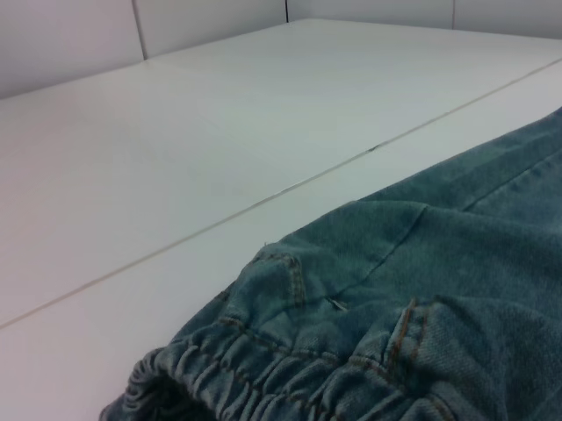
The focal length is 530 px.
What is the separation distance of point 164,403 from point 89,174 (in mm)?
327

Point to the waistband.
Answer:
(246, 377)

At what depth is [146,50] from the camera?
3.060 feet

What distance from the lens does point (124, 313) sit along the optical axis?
326 mm

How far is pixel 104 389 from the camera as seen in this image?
0.28 metres

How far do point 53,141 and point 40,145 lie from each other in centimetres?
1.4

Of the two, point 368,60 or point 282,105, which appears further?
point 368,60

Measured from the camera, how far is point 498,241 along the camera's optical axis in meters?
0.33

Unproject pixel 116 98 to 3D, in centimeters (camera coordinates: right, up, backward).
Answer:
(-22.0, 15.9, -74.5)

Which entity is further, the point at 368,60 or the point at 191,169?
the point at 368,60

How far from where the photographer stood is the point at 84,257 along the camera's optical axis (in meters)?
0.39

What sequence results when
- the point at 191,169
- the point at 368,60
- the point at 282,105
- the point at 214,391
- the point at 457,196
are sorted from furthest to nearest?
the point at 368,60 > the point at 282,105 > the point at 191,169 > the point at 457,196 > the point at 214,391

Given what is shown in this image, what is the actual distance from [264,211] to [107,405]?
19.8 centimetres

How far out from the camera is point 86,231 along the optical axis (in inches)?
16.47

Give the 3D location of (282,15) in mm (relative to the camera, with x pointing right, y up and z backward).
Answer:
(15, 415, -1128)

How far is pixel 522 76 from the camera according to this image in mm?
658

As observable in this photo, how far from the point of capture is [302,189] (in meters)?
0.45

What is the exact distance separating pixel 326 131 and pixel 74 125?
0.31 meters
